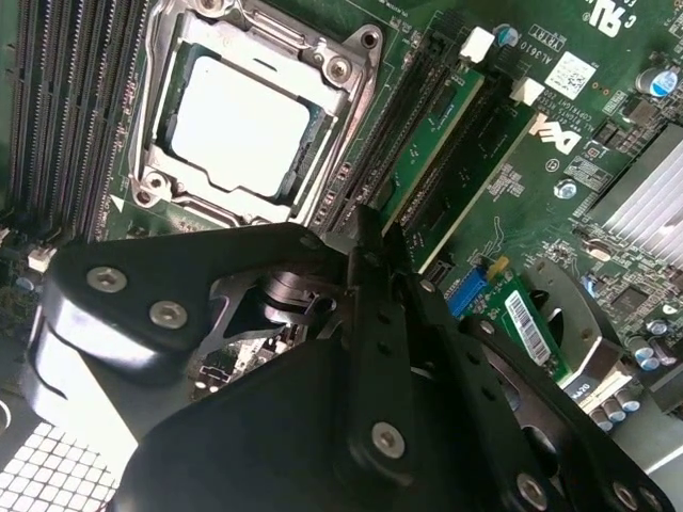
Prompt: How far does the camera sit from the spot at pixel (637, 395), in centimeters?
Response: Roughly 21.5 cm.

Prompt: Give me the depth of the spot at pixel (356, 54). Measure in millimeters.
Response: I'd say 141 mm.

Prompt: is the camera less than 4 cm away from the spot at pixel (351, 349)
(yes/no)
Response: no

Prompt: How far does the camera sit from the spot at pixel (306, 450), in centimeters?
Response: Its depth is about 6.5 cm.

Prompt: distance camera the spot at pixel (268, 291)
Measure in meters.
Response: That's 0.113 m.

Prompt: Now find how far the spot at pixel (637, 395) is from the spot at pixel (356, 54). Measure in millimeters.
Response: That's roughly 216 mm.

